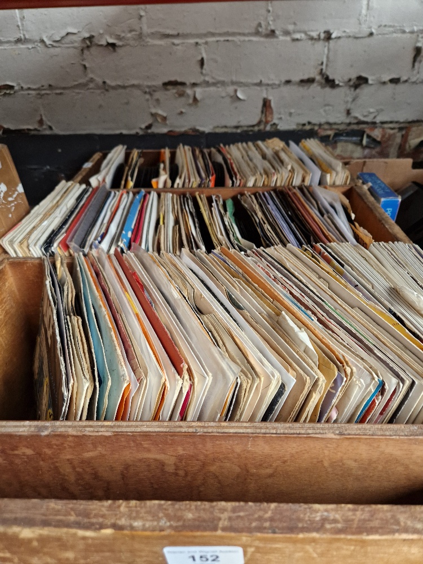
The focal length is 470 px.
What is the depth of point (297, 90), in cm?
87.7
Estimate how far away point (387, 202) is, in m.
0.680
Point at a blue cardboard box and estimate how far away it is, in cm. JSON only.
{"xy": [382, 194], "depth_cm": 69.5}
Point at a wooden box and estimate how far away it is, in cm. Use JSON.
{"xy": [352, 192], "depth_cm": 71.9}
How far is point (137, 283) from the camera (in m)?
0.480
